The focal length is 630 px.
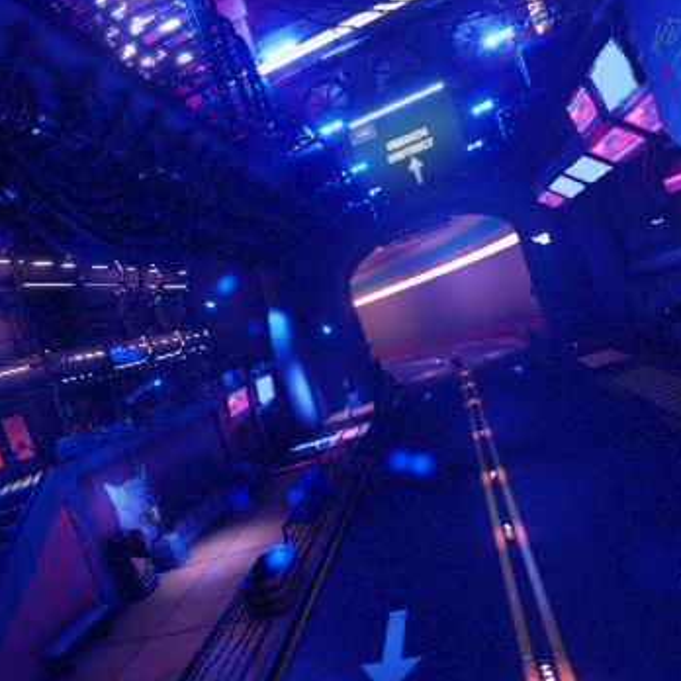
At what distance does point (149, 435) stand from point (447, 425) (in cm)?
1437

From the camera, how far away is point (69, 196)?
13.8 meters

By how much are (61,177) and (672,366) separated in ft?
81.3

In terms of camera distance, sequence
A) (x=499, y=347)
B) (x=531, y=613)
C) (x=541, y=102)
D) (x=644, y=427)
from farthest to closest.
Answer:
(x=499, y=347)
(x=541, y=102)
(x=644, y=427)
(x=531, y=613)

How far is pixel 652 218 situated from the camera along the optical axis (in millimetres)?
41016

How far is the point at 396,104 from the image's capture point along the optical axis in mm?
43293

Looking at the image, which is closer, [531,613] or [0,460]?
[531,613]

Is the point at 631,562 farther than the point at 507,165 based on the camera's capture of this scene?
No

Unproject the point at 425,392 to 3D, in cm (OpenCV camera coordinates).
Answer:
(537, 370, 4313)

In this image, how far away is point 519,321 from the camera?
188ft

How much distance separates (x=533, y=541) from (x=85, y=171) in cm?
1315

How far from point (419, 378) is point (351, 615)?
3886 centimetres

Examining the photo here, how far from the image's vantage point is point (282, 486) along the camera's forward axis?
2708 cm

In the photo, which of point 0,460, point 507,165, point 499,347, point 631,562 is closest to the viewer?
point 631,562

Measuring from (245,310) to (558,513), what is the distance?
33002 millimetres

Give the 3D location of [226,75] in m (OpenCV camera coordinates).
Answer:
(-2.17, -4.75, 11.72)

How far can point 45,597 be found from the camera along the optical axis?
14546mm

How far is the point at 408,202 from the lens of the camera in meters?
44.8

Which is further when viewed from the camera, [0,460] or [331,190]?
[331,190]

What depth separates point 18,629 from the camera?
1335 centimetres

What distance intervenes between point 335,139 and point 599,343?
21.5m

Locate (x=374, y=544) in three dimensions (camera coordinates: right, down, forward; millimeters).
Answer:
(860, 5745, 17249)

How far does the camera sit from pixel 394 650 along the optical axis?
37.6ft
